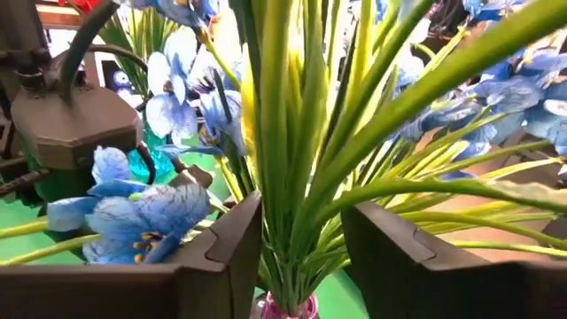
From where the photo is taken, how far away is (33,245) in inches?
12.00

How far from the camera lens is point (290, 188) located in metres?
0.10

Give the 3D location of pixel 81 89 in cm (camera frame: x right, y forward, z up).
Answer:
(-13.2, 18.7, 4.4)

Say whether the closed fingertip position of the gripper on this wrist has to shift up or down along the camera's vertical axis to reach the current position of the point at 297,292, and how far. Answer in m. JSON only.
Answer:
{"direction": "down", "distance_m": 0.039}

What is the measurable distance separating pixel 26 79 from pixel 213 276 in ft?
0.78

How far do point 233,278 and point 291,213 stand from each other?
0.04m

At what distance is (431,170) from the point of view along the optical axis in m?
0.12

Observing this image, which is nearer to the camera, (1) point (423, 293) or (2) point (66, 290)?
(2) point (66, 290)

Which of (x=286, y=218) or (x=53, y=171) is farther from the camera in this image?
(x=53, y=171)

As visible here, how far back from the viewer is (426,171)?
121 millimetres

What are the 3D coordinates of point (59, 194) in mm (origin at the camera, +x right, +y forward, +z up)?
(-137, 176, -23)

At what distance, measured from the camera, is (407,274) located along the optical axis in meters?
0.06

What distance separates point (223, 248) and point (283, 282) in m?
0.06

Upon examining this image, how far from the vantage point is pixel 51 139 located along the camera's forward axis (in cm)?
15.3

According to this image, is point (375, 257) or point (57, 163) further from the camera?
point (57, 163)

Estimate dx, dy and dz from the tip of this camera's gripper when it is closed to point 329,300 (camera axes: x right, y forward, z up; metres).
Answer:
(0.041, 0.202, -0.138)

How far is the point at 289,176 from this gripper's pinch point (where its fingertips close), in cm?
1.9

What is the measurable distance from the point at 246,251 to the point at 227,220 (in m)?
0.01

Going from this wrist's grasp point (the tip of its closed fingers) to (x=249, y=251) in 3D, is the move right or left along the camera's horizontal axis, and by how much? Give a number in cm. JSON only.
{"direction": "left", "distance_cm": 1.9}

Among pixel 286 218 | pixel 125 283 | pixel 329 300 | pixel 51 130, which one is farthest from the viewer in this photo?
pixel 329 300

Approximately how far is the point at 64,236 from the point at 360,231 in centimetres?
21.6

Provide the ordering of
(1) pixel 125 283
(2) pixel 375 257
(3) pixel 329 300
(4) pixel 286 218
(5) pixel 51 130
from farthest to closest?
1. (3) pixel 329 300
2. (5) pixel 51 130
3. (4) pixel 286 218
4. (2) pixel 375 257
5. (1) pixel 125 283

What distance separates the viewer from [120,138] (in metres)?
0.18

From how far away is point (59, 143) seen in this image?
15.4 cm

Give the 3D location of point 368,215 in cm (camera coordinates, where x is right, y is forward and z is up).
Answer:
(2.5, 8.3, -1.7)

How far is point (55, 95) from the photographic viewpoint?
17.7cm

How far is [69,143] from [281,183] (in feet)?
0.43
